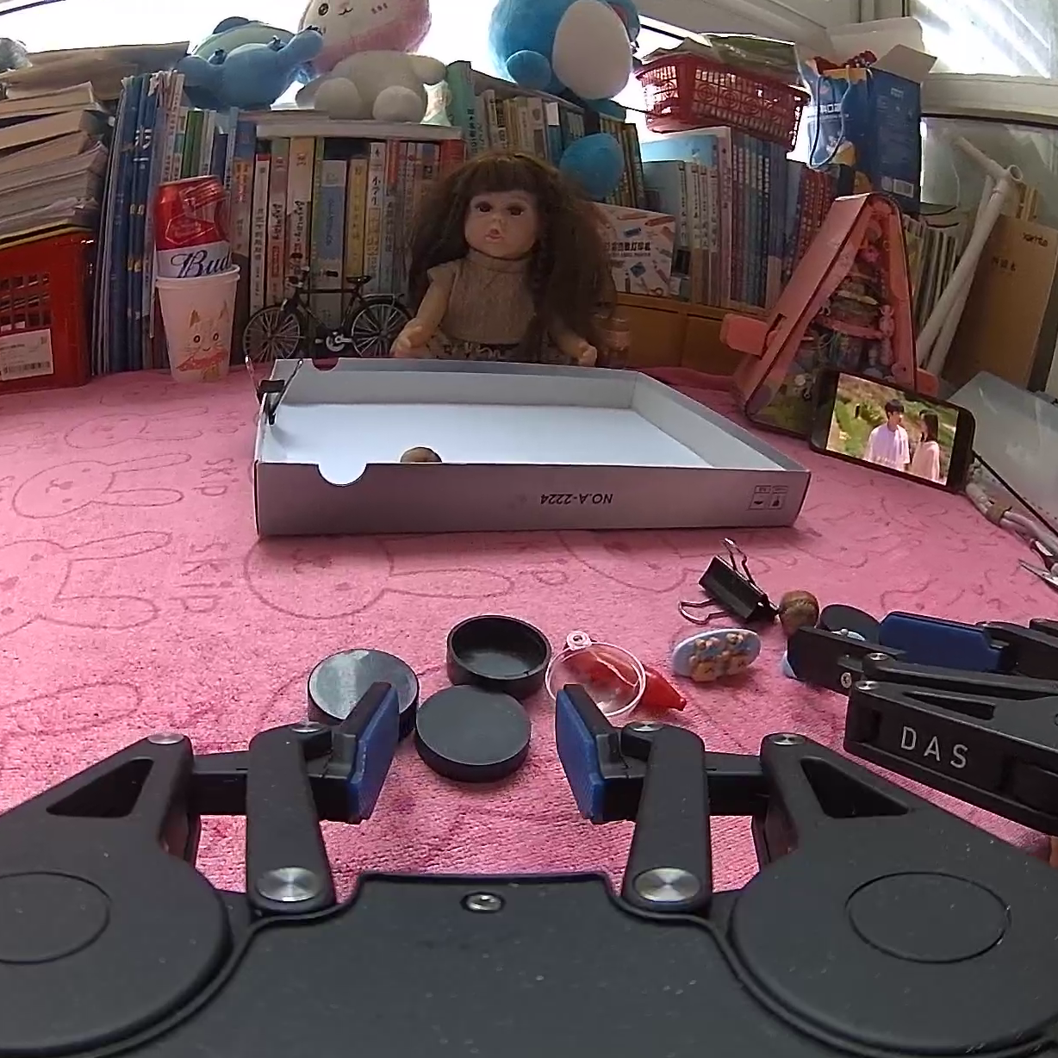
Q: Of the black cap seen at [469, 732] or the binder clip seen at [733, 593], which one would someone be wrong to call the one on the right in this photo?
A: the black cap
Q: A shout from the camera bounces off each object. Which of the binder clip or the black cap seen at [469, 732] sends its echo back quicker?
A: the black cap
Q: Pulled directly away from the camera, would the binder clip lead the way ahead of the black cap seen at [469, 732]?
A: yes
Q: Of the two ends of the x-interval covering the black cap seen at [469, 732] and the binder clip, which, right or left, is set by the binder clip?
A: right
